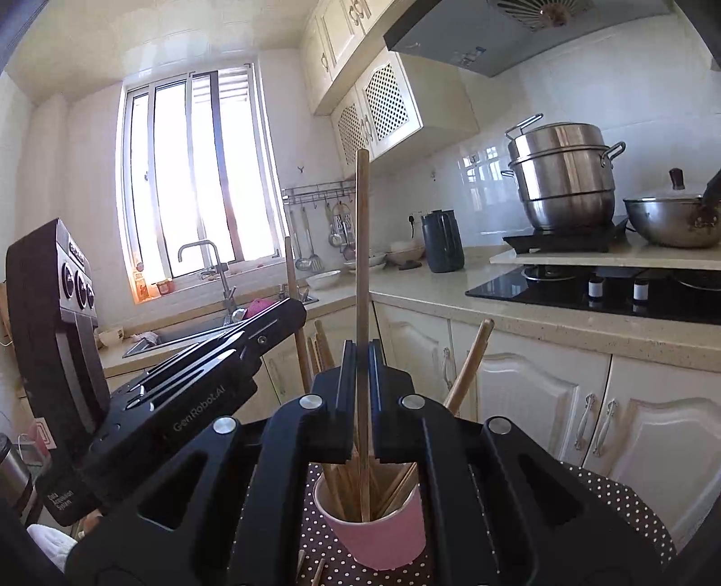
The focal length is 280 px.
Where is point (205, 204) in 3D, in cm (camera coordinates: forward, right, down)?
(130.7, -85.1, -40.3)

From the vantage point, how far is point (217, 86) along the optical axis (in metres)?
1.238

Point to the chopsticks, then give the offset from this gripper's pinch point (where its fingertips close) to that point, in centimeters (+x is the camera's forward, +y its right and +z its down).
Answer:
(363, 280), offset (-0.5, -0.1, -3.6)

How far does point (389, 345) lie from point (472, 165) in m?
0.838

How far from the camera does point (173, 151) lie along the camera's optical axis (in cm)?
119.0

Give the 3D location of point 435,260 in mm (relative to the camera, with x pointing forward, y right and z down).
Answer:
(1001, 272, -67)

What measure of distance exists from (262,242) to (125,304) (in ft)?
2.788

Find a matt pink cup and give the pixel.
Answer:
(383,537)

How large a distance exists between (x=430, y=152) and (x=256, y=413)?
4.361 feet

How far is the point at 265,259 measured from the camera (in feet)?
4.727

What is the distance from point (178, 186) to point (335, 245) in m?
0.965

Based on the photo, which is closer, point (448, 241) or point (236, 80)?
point (448, 241)

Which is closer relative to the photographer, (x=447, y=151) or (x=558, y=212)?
(x=558, y=212)

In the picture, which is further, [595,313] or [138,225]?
[138,225]

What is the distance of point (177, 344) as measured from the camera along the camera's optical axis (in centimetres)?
75.0

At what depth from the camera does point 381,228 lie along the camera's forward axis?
5.252 feet

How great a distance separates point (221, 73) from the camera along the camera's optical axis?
49.04 inches

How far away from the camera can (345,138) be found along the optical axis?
54.14 inches

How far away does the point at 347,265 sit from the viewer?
1.433 m
